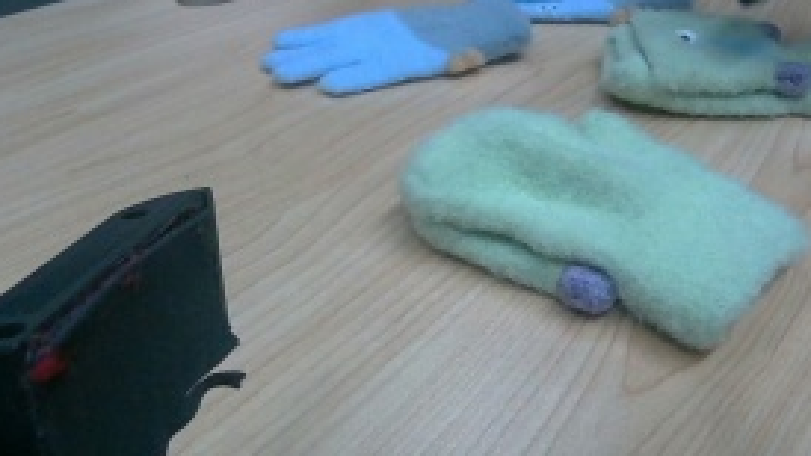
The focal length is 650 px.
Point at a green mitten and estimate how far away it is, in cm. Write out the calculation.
Location: (575, 205)
Edge pixels: (432, 139), (761, 287)
Size in pixels = sqrt((761 - 432)^2 + (287 - 139)^2) = 361 px
Actual size: about 10.5 cm
Distance = focal length * actual size / size in pixels = 650 * 10.5 / 361 = 18.9 cm
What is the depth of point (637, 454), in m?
0.145
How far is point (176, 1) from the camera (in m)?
0.442
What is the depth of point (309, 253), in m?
0.209
